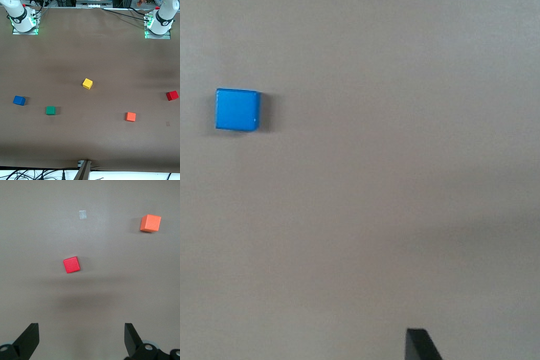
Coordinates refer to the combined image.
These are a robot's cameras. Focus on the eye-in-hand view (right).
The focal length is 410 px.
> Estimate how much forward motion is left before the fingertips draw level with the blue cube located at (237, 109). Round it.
14 in
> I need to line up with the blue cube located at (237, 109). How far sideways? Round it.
left by 3 in
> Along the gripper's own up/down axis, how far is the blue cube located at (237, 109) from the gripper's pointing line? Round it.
up by 5 in
